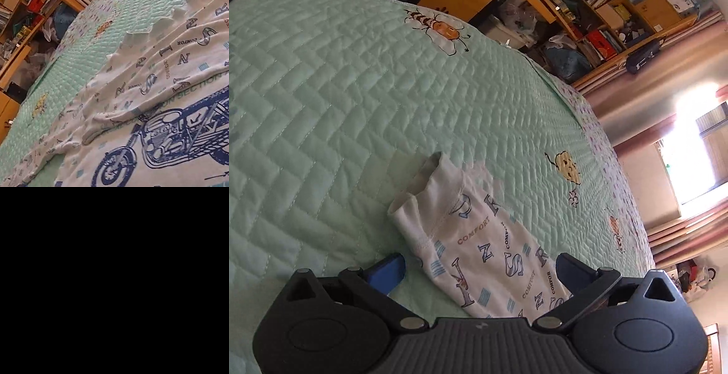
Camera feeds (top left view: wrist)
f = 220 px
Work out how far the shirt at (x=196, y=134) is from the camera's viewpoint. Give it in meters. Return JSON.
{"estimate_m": 0.16}
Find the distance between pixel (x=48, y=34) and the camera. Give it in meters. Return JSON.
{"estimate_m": 2.25}
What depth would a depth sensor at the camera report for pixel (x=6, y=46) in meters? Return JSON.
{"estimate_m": 2.26}
